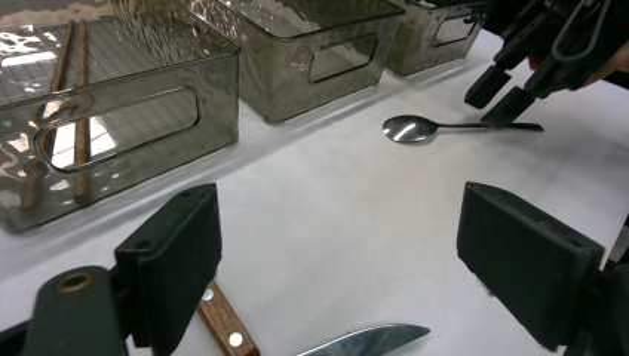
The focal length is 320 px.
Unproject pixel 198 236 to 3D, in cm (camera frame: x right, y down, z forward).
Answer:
(-2.9, 1.4, 8.0)

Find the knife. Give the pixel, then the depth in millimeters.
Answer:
(356, 341), 159 millimeters

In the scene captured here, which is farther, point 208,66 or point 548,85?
point 548,85

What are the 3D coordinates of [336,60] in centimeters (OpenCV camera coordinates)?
(2.1, -11.3, 30.6)

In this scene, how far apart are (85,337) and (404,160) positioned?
253 millimetres

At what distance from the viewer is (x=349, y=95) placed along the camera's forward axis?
0.328 meters

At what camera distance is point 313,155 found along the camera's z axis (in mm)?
259

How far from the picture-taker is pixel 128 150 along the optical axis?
7.49 inches

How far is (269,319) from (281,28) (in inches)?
14.17

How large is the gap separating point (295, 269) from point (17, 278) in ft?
0.466

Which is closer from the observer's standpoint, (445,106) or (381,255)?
(381,255)

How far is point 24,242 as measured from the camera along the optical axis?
0.174 metres

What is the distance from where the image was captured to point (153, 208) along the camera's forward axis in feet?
0.664

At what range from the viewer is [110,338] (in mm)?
47

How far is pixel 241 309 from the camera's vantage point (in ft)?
0.551

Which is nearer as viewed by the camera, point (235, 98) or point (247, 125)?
point (235, 98)

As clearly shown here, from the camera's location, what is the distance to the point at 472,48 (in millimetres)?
470

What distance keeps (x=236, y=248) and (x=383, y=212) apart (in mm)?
104
